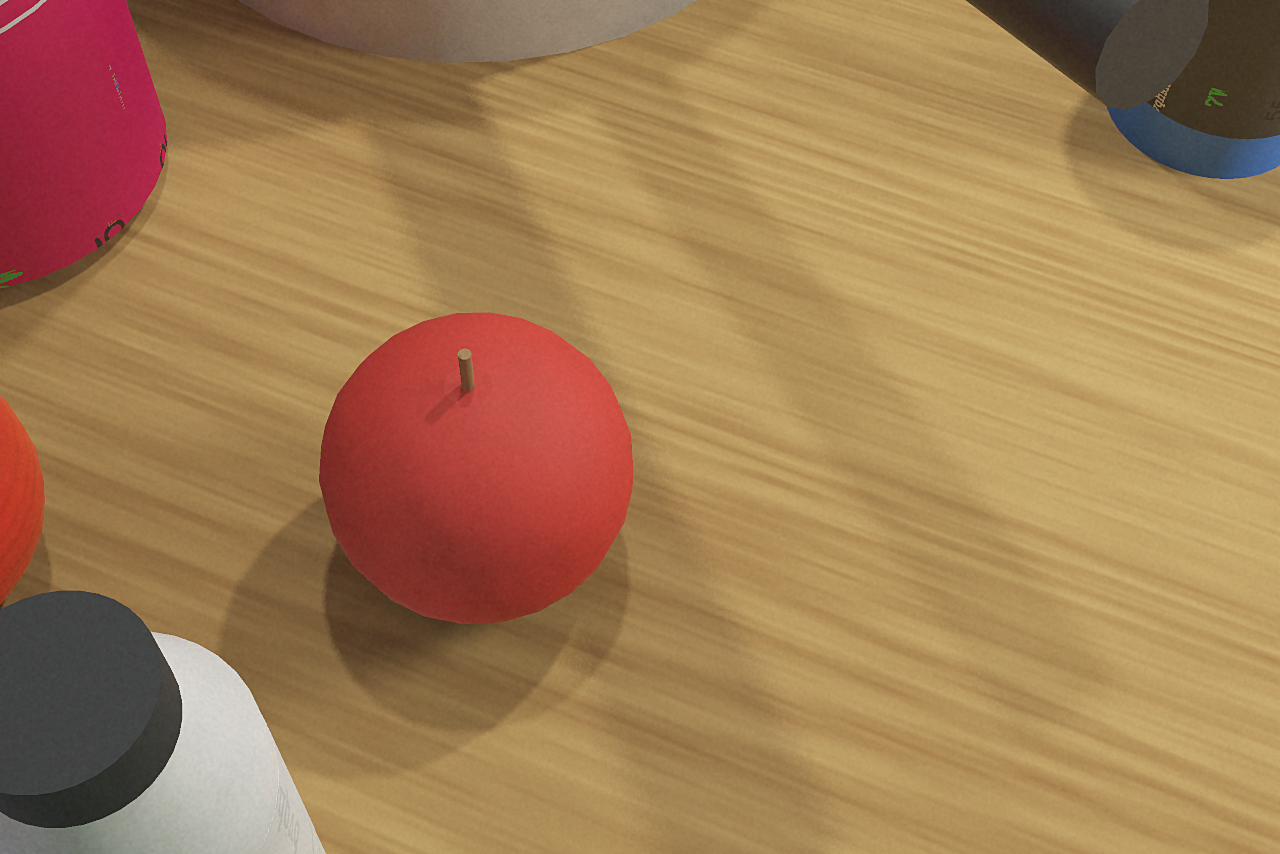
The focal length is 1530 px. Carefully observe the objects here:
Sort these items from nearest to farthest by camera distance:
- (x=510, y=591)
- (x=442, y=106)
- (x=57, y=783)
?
(x=57, y=783), (x=510, y=591), (x=442, y=106)

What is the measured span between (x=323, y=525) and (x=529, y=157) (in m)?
0.12

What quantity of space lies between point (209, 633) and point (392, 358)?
76 millimetres

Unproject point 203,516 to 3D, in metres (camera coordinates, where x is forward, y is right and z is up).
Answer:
(0.341, -0.097, -0.020)

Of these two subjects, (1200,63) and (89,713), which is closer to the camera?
(89,713)

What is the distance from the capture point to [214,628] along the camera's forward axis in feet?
1.07

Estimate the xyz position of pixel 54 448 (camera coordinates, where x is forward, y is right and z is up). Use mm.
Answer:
(349, -133, -5)

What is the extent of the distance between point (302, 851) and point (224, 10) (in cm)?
25.9

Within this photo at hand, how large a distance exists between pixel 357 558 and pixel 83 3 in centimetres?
13.9

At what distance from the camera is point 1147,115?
1.313 ft

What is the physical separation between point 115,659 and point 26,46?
6.61 inches

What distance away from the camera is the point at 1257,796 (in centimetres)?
31.1

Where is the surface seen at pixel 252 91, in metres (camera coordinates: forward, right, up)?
(0.413, -0.104, 0.090)

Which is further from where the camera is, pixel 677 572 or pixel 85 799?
pixel 677 572

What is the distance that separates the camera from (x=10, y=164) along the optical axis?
0.34 meters

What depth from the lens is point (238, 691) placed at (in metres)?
0.24

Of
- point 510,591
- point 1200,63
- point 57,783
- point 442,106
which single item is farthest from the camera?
point 442,106

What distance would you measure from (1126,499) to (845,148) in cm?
12.1

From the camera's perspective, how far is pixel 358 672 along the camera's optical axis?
321mm

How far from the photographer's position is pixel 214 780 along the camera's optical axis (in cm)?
22.5

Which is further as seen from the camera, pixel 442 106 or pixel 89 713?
pixel 442 106

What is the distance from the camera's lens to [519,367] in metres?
0.29

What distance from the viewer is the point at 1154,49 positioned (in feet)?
0.78
